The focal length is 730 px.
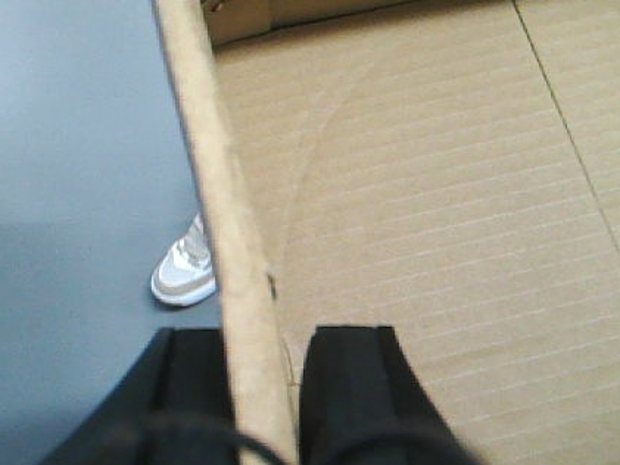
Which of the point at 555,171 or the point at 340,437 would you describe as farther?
the point at 555,171

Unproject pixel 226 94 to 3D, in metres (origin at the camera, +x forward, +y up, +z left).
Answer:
(0.307, 0.059, 0.036)

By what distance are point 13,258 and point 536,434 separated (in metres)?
0.898

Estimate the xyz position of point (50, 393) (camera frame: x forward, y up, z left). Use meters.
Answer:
(1.035, -0.227, 0.365)

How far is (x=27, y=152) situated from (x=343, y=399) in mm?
1019

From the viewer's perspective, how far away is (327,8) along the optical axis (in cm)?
31.8

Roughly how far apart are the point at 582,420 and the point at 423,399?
207 millimetres

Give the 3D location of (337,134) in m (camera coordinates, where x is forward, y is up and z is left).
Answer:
(0.309, 0.042, -0.012)

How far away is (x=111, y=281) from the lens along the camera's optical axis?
1.057m

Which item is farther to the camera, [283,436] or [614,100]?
[614,100]

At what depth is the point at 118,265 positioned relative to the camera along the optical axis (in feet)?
3.496

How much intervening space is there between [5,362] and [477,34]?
0.896 meters

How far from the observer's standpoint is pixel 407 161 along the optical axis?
1.008ft

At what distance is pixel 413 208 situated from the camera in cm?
30.2

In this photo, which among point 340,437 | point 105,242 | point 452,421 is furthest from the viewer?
point 105,242

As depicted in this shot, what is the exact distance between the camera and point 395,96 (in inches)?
12.47

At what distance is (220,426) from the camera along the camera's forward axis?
95 millimetres

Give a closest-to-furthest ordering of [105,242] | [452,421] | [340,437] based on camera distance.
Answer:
1. [340,437]
2. [452,421]
3. [105,242]

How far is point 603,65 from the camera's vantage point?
330mm

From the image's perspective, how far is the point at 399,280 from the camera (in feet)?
0.959

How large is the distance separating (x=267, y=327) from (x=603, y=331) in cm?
22.7

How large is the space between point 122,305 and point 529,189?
0.850 meters

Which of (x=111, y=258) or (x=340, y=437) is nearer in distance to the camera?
(x=340, y=437)
